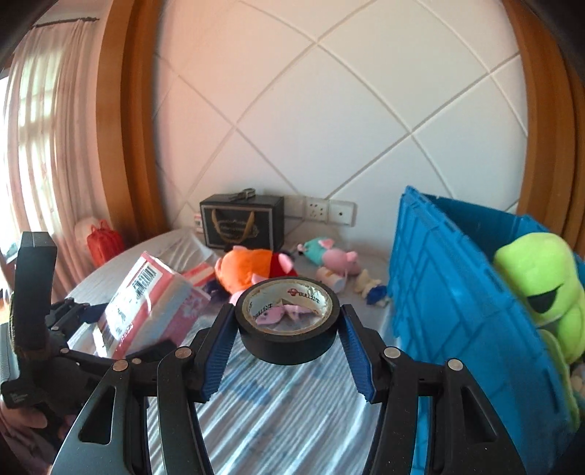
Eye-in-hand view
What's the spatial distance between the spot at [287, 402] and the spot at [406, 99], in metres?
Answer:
0.804 m
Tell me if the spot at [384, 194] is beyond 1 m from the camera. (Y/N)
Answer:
N
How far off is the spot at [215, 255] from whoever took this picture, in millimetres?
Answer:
713 mm
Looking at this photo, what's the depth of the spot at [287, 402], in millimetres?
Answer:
322 mm
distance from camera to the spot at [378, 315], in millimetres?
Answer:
499 mm
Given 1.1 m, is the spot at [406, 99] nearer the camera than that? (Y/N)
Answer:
Y
